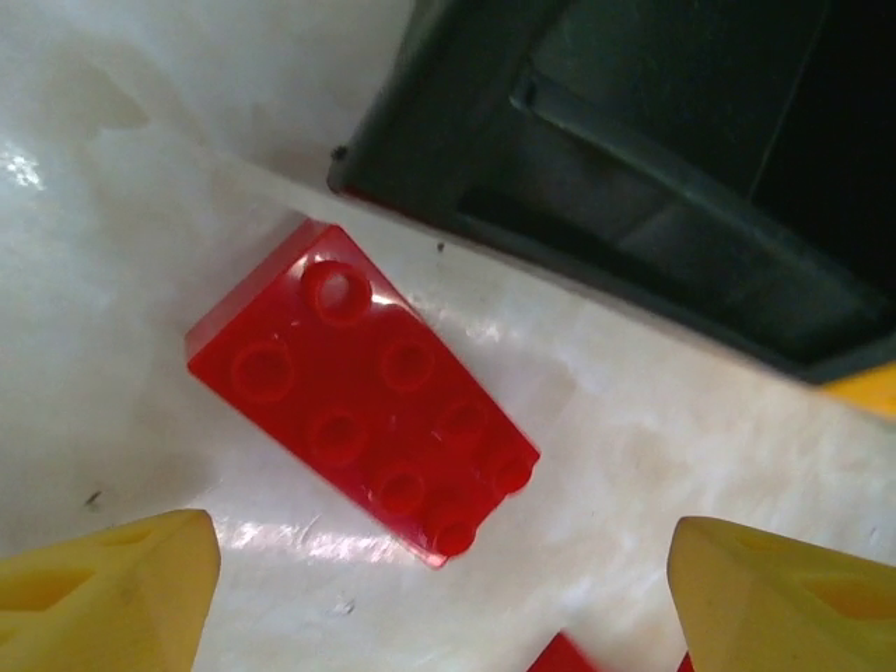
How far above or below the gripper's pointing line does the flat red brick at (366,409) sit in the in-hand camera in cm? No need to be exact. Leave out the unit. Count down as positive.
-2
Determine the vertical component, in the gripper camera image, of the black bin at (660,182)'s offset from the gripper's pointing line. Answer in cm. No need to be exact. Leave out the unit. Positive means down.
-6
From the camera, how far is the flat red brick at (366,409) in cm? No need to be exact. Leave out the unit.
9
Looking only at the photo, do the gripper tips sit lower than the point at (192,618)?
no
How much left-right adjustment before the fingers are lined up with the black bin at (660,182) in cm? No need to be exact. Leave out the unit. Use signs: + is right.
3
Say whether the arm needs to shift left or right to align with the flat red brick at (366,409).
left
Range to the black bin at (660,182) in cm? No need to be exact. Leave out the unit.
8
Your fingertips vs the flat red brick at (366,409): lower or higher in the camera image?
lower
